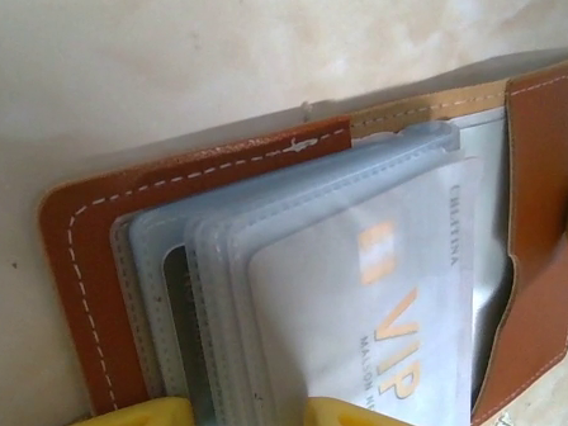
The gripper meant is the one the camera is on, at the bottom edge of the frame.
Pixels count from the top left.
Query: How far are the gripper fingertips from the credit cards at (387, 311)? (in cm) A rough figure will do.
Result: 3
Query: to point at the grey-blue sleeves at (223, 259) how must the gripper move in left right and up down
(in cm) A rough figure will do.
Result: 0 left, 4 up
